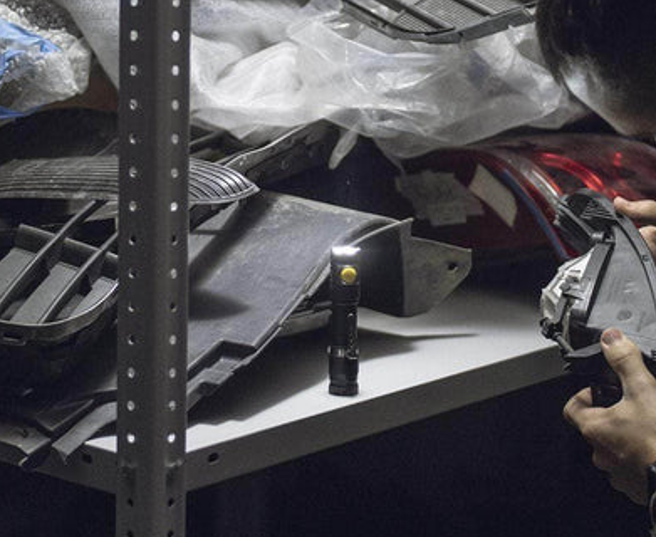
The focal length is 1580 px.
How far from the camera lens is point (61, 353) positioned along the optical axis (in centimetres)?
141

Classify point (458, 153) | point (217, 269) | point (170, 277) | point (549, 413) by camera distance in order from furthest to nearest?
point (549, 413), point (458, 153), point (217, 269), point (170, 277)

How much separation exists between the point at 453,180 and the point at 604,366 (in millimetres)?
539

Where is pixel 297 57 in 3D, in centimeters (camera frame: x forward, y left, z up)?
(180, 3, 24)

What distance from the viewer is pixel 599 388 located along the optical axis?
4.79ft

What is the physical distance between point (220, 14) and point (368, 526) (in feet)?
2.87

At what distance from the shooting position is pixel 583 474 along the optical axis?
2.44m

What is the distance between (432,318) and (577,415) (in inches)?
17.7

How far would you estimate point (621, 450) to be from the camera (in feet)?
4.49

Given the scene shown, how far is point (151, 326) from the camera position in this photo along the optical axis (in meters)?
1.30

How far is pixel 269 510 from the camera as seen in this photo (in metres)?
2.34

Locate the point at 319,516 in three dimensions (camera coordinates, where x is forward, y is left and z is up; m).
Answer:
(2.39, 0.01, -0.37)

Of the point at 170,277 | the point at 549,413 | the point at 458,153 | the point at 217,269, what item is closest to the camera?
the point at 170,277

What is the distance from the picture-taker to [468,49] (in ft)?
6.04

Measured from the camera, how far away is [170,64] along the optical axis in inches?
49.6

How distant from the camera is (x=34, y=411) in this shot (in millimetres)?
1398

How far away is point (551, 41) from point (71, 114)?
72cm

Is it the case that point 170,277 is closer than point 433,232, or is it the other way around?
point 170,277

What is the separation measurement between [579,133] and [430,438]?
1.92ft

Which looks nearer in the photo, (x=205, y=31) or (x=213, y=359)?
(x=213, y=359)

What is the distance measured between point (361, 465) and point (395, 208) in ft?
2.05

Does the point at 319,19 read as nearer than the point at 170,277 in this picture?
No

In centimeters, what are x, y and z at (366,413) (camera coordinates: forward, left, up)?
(152, -4, -14)
